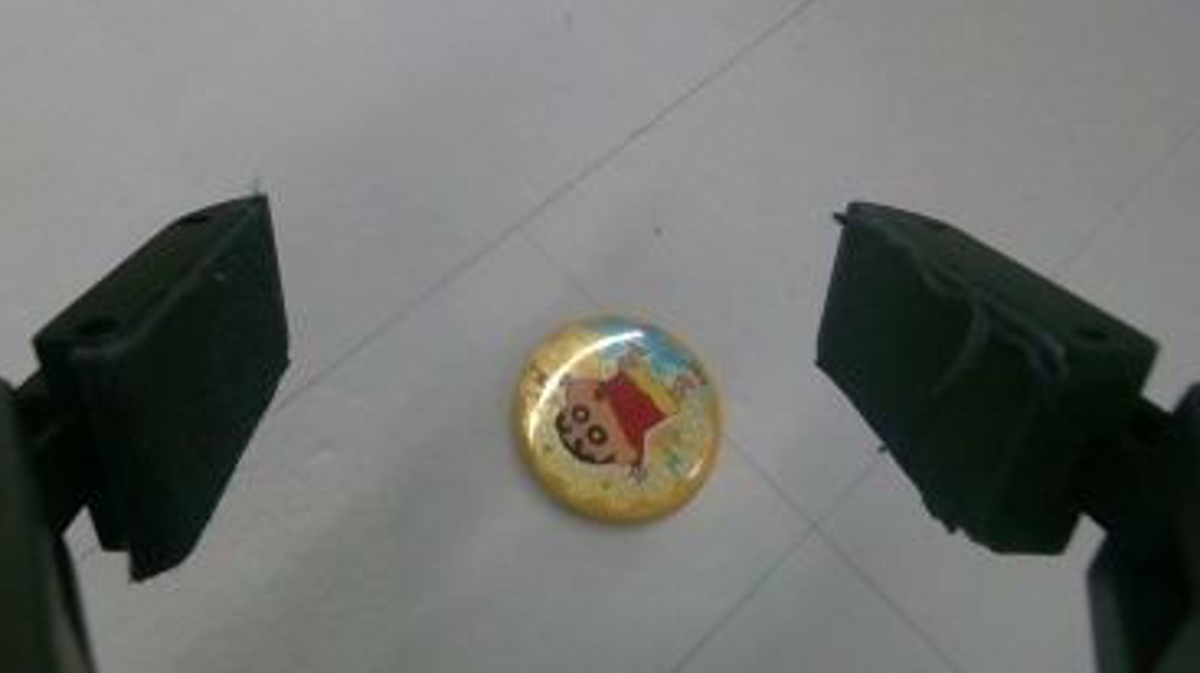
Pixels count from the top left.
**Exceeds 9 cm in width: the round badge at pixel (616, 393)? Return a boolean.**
false

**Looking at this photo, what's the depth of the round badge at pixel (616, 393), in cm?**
14.9

